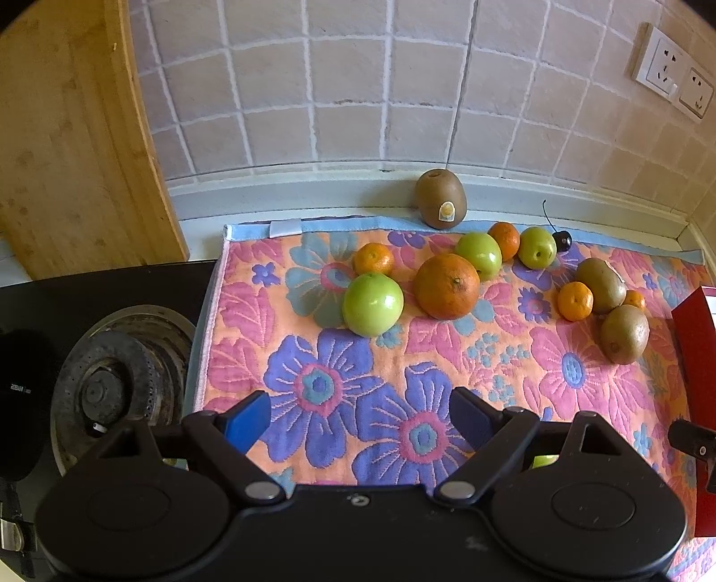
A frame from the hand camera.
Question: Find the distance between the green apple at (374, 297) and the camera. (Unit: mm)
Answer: It's 267 mm away.

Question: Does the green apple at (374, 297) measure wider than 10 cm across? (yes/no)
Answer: No

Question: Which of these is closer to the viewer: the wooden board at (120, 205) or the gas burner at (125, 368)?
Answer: Pretty sure it's the gas burner.

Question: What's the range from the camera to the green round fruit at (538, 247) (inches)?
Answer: Somewhere near 12.4 in.

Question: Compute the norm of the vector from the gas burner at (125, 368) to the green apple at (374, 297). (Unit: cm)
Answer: Somewhere around 22.3 cm.

